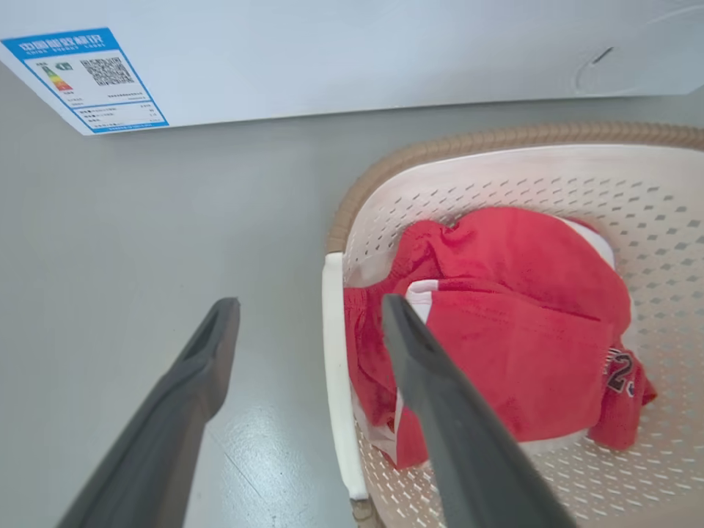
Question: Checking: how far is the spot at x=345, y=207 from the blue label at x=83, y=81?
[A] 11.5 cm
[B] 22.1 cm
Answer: B

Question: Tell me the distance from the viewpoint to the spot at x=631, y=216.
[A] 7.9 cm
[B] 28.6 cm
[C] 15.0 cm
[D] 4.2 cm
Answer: B

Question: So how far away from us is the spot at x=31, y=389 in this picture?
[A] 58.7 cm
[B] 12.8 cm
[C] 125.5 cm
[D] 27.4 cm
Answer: D

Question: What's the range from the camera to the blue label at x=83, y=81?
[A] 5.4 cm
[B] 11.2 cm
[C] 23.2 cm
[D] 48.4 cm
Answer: C

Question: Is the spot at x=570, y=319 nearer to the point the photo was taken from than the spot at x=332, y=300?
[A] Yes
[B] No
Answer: B

